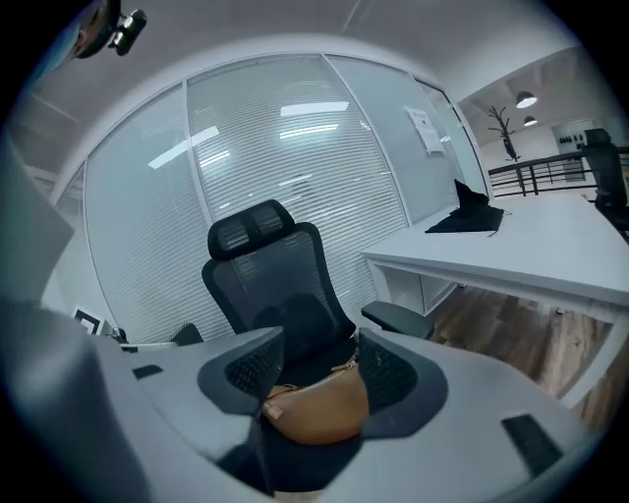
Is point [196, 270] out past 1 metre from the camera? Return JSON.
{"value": false}
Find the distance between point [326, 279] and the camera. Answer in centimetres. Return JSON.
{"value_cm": 61.4}
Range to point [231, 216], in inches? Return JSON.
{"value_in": 23.0}
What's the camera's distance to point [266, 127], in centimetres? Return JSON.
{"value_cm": 65.3}
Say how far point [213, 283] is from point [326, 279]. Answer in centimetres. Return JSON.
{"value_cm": 47.6}
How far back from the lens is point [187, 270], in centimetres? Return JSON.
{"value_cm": 61.2}
